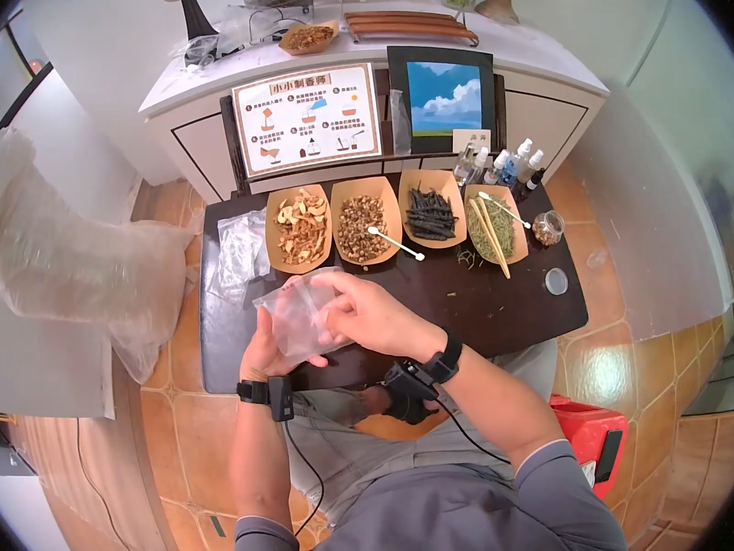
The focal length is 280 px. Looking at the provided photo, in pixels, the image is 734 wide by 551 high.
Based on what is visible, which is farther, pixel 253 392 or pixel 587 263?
pixel 587 263

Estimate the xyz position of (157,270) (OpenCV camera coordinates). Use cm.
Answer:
(-80.0, -1.6, 86.1)

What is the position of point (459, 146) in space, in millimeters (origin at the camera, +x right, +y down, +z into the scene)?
(206, -282, 550)

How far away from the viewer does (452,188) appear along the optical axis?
1.690ft

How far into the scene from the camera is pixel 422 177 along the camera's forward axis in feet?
1.751

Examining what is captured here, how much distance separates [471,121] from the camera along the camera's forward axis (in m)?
0.523

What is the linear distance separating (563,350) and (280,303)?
46.14 inches

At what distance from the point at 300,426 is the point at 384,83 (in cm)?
70.6

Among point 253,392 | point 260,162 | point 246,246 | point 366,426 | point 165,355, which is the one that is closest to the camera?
point 253,392

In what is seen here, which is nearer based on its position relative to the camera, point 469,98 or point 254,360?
point 254,360

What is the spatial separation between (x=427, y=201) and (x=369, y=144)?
0.175 meters

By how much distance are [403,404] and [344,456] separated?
30.8 centimetres

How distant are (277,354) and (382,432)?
70.4 cm

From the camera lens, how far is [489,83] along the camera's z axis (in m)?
0.479

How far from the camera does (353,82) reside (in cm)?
47.0

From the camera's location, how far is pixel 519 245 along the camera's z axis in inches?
18.90

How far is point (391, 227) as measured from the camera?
1.644ft

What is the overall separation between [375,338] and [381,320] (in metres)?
0.020

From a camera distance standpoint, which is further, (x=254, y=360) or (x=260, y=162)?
(x=260, y=162)

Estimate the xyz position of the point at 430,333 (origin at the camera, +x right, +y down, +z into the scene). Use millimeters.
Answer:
(69, 63, 299)

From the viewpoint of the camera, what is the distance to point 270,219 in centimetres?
49.9

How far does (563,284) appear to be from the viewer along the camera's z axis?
1.541 feet

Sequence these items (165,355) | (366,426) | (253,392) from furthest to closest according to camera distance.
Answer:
1. (165,355)
2. (366,426)
3. (253,392)
